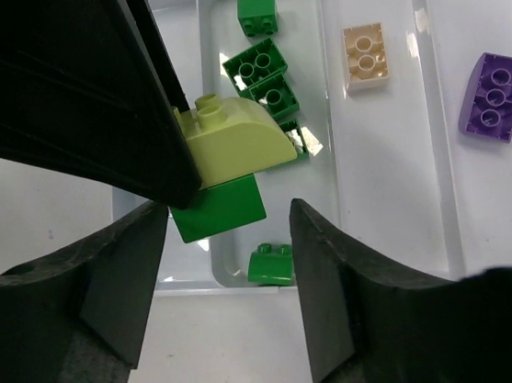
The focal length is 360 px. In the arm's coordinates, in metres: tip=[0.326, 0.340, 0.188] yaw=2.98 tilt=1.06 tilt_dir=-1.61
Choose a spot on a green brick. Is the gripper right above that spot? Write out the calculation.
Green brick: pixel (223, 208)
Spot straight below the gripper: (226, 205)
Error right in the picture ≈ 0.004 m
Error up in the picture ≈ -0.002 m
Picture right, in the arm's axes = (cos(yaw), sin(yaw)) = (cos(2.98), sin(2.98)) = (-0.987, 0.161)
Picture up, in the arm's axes = (-sin(yaw), cos(yaw)) = (-0.161, -0.987)
Move = error right · picture right + error up · picture up = 0.004 · (-0.987, 0.161) + (-0.002) · (-0.161, -0.987) = (-0.004, 0.003) m
Goal = tip + move = (0.326, 0.340) + (-0.004, 0.003) = (0.322, 0.343) m
Length of the move = √((-0.004)² + 0.003²) = 0.005 m
Lined up (within 0.02 m)? 0.005 < 0.02, so yes
